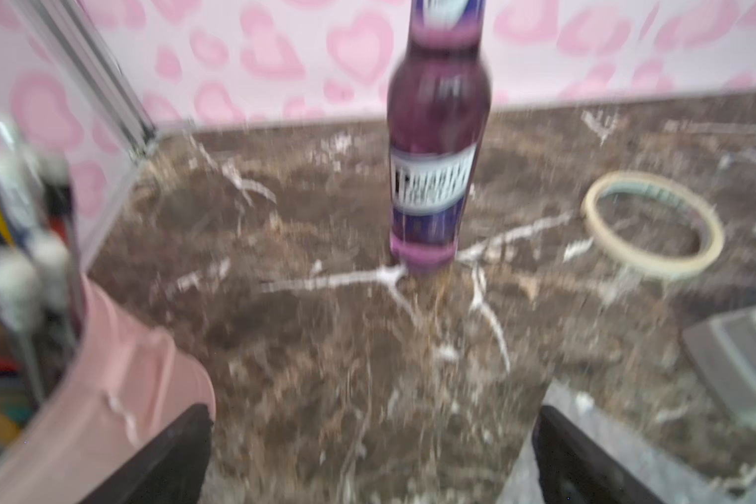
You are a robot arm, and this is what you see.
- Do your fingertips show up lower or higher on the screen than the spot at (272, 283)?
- The fingertips are lower in the frame.
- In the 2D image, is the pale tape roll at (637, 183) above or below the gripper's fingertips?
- In the 2D image, the pale tape roll at (637, 183) is above the gripper's fingertips.
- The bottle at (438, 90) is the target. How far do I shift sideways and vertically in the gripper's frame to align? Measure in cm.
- The gripper should go 3.1 cm right and 7.4 cm up.
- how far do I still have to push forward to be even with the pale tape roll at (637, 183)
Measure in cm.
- That'd be 21.3 cm.
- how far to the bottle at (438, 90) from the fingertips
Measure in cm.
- It's 12.8 cm.
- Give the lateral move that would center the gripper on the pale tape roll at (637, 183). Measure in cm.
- Estimate: 23.2 cm right.
